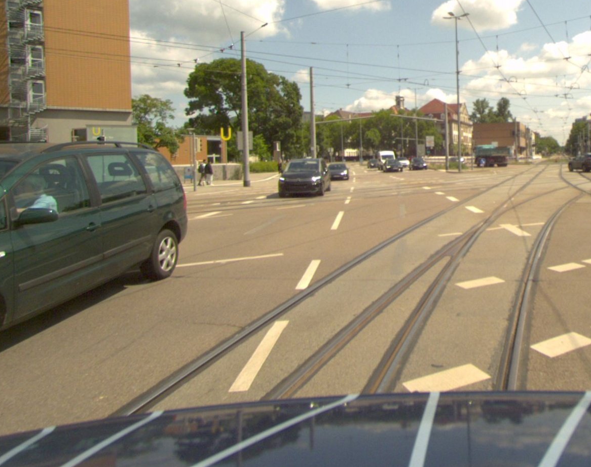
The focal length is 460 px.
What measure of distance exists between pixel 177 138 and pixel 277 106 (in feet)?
67.1

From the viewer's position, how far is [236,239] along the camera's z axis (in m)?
10.4

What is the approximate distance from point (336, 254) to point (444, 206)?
732 centimetres

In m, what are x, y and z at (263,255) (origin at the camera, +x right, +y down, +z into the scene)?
(-0.43, 0.36, 8.61)

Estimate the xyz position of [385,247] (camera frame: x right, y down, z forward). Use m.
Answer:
(1.73, 0.29, 8.71)

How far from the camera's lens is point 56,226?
18.1ft

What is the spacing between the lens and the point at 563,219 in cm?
1064

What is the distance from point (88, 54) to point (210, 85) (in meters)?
28.7

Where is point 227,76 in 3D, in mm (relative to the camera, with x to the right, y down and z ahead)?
(-10925, -27011, 83416)

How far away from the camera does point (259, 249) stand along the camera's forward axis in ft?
30.1

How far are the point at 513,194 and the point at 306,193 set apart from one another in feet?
27.9

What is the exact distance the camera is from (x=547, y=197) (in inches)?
623

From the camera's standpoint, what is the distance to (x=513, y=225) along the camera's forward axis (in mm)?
10265

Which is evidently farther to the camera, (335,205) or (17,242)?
(335,205)

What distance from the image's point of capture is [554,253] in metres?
7.32

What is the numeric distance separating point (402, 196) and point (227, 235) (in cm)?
939

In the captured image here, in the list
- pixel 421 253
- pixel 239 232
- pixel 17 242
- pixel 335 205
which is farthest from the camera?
pixel 335 205

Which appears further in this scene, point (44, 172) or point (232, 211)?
point (232, 211)

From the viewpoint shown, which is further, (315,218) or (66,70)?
(66,70)

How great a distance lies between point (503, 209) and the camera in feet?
43.8

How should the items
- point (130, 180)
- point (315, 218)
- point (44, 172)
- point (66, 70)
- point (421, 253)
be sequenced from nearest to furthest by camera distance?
point (44, 172), point (130, 180), point (421, 253), point (315, 218), point (66, 70)

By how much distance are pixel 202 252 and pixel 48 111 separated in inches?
2153

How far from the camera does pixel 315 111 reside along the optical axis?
4574 centimetres
